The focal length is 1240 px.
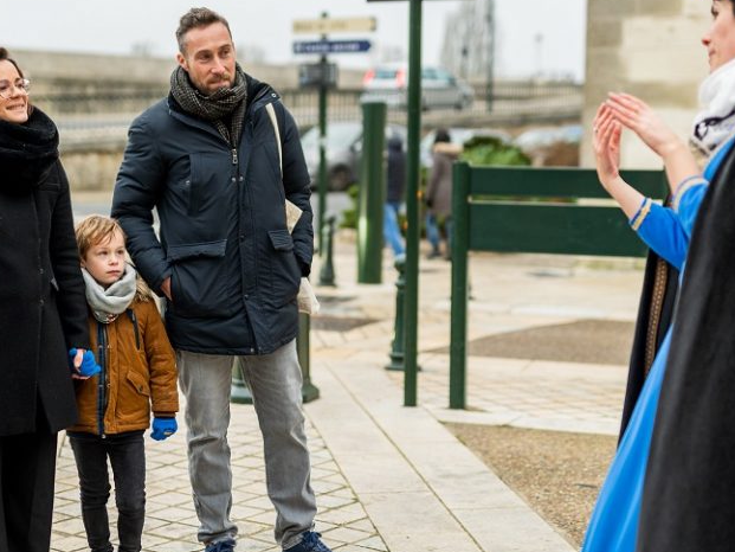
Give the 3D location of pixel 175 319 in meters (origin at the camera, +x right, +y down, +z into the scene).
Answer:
(-0.65, 0.15, 4.23)

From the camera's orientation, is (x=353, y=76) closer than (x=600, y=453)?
No

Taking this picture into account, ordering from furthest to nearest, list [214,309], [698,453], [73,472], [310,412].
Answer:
[310,412]
[73,472]
[214,309]
[698,453]

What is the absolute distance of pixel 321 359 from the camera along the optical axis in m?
8.80

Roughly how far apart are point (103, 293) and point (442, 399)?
3.73m

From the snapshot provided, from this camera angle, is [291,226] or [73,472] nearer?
[291,226]

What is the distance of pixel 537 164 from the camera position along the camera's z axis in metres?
20.9

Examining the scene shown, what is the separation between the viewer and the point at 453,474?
5.69m

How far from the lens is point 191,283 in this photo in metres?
4.17

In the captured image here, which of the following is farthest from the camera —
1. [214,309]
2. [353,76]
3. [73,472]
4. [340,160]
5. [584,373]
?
[353,76]

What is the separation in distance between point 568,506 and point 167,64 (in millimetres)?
40290

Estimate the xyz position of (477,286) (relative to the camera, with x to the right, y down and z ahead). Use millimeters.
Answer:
(1156, 106, 13046)

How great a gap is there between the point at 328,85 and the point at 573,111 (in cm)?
3558

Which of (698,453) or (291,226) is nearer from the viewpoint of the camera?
(698,453)

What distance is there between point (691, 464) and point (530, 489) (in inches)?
117

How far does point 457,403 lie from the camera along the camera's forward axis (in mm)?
7150

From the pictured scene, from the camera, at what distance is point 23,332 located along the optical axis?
12.4 feet

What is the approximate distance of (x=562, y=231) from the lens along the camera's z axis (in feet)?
23.3

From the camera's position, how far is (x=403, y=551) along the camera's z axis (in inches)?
181

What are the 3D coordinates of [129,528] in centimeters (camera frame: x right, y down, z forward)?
(-80, 85, 420)

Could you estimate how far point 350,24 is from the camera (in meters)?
13.6

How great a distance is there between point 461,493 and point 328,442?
3.54 feet

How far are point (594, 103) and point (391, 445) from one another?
8897mm
